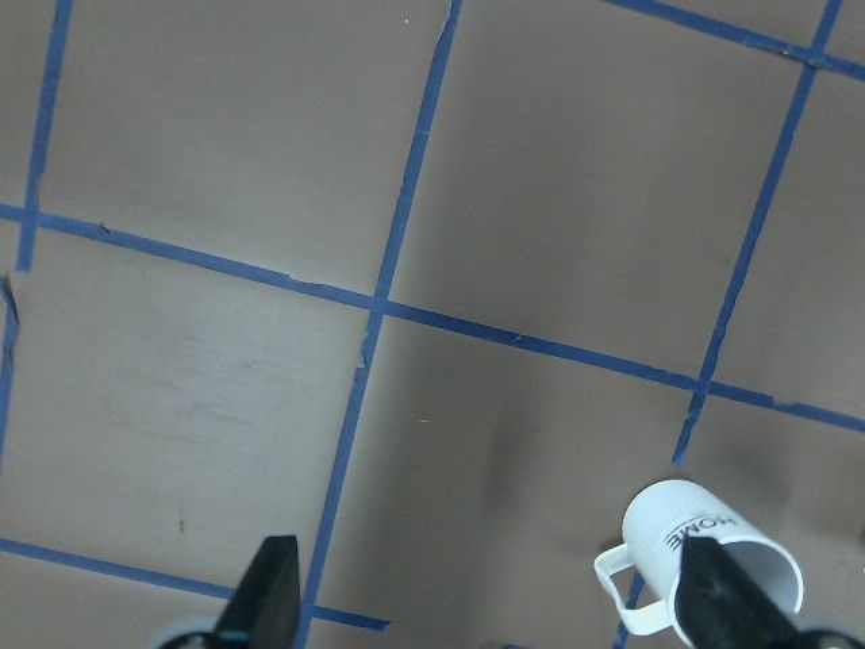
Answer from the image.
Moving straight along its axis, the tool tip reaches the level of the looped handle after 21 cm.
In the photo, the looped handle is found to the right of the gripper.
